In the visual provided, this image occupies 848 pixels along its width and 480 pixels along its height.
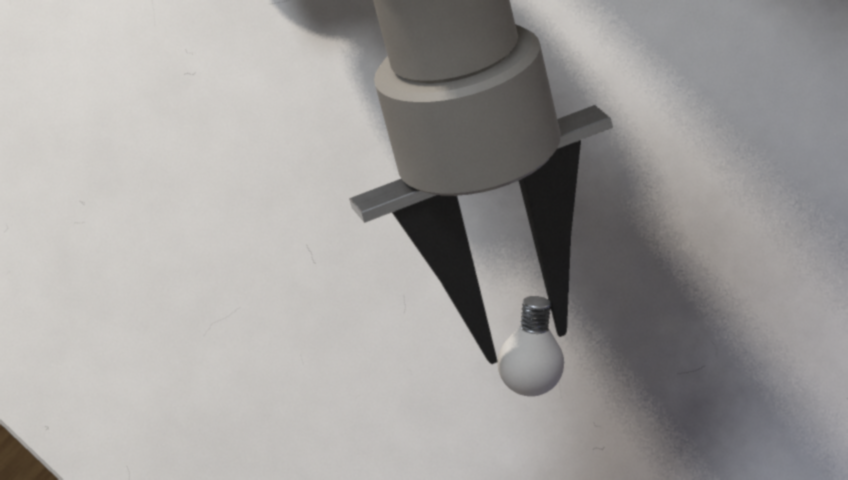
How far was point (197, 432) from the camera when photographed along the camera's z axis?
4.445 ft

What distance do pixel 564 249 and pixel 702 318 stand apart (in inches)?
10.50

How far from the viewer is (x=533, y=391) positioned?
1138mm

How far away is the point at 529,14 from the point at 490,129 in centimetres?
37.1

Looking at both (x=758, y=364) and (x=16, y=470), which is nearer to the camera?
(x=758, y=364)

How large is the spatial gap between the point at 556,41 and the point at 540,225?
0.311 m

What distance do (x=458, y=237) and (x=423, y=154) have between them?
0.058 meters

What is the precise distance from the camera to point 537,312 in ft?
3.713

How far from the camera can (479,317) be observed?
1124mm

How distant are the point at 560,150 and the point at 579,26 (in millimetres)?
318

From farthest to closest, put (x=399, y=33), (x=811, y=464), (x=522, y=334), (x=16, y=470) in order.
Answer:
(x=16, y=470) → (x=811, y=464) → (x=522, y=334) → (x=399, y=33)

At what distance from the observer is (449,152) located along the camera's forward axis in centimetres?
105.3

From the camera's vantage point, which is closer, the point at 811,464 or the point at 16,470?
the point at 811,464

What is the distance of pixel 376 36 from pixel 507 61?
0.360 metres

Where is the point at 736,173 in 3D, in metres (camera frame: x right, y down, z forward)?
(0.181, -0.039, 1.389)

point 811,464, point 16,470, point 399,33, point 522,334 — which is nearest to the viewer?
point 399,33

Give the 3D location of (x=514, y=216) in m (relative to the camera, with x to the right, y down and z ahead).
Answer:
(0.052, -0.014, 1.382)

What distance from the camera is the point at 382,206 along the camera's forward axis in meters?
1.077

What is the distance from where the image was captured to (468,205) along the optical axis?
1.383 metres

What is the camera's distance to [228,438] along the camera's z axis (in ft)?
4.443

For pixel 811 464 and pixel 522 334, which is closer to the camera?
pixel 522 334

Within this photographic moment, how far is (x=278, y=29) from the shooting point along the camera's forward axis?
1.404 metres

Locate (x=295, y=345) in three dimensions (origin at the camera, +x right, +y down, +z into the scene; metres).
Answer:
(-0.073, 0.060, 1.366)
